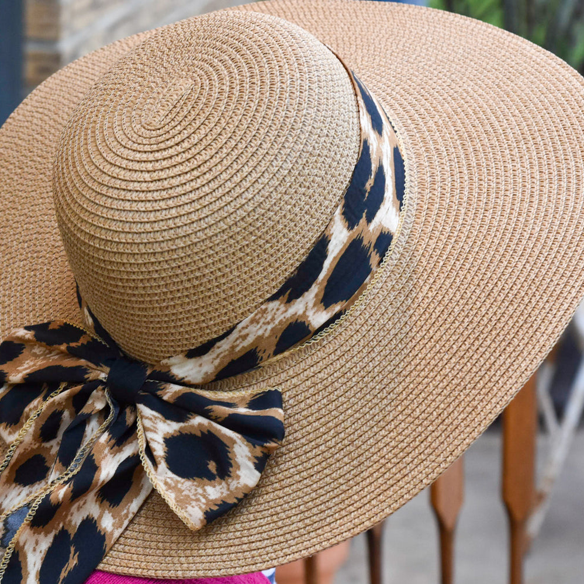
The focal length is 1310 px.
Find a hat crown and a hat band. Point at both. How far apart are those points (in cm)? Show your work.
Hat crown: pixel (201, 176), depth ≈ 66.8 cm
Hat band: pixel (314, 273), depth ≈ 68.8 cm
Offset in the image plane ≈ 7.6 cm
Depth offset = 68.8 − 66.8 = 2.0 cm
Straight-line distance = √(offset in the image plane² + depth offset²) = √(7.6² + 2.0²) = 7.9 cm
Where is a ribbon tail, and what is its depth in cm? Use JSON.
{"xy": [58, 555], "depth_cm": 70.8}
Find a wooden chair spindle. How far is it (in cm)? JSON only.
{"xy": [519, 497], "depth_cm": 101.5}
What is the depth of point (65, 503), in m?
0.71
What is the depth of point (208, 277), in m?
0.68
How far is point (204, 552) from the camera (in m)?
0.69
